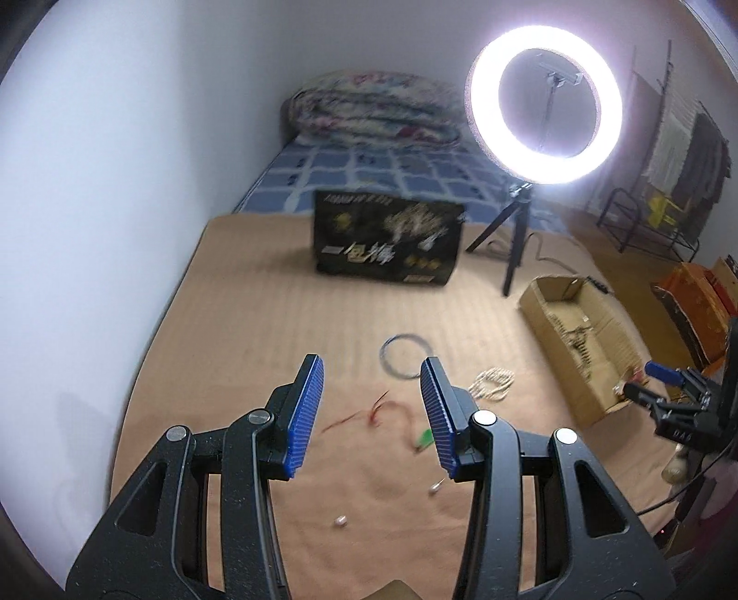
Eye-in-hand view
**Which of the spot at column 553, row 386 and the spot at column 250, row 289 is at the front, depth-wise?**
the spot at column 553, row 386

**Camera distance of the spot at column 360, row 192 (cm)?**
About 40.0 cm from the camera.

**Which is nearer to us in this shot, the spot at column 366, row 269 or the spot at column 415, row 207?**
It looks like the spot at column 415, row 207 is nearer.

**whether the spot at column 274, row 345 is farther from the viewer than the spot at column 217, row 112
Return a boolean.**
False

